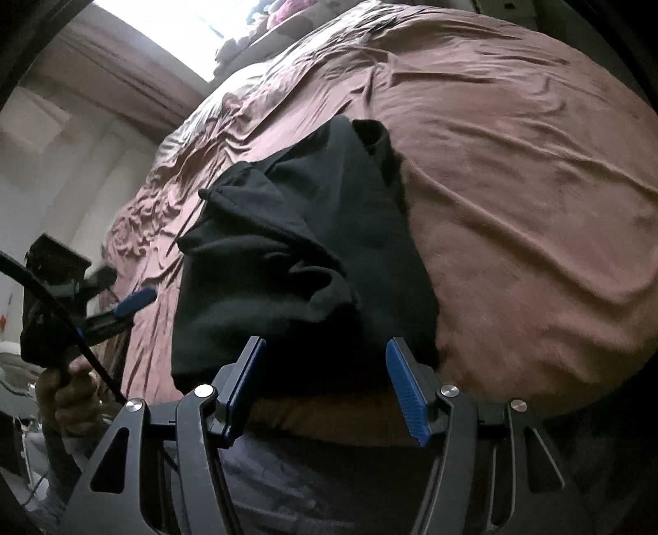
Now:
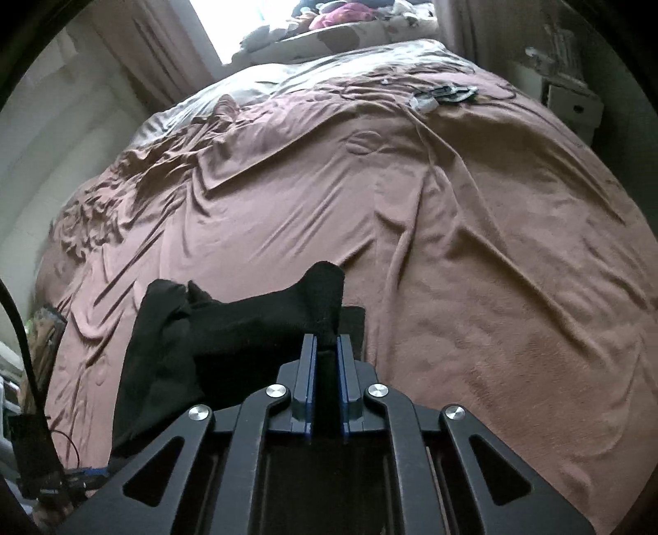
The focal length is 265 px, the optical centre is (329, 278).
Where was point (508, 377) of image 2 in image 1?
[439, 104]
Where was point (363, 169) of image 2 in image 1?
[339, 82]
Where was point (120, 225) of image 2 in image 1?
[174, 205]
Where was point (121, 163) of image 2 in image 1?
[152, 180]
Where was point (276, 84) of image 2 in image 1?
[262, 76]
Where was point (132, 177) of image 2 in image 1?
[167, 182]
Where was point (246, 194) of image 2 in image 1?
[271, 127]
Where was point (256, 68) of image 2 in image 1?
[240, 72]
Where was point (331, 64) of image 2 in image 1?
[298, 48]
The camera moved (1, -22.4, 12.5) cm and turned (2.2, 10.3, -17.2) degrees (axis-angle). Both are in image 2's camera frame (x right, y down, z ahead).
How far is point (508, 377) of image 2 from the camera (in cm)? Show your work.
In image 1: (439, 104)
Lens distortion: too large to triangulate
Depth by eye ≈ 14.7 cm
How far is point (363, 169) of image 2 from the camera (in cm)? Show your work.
In image 1: (339, 82)
Lens distortion: too large to triangulate
Depth by eye ≈ 31.9 cm
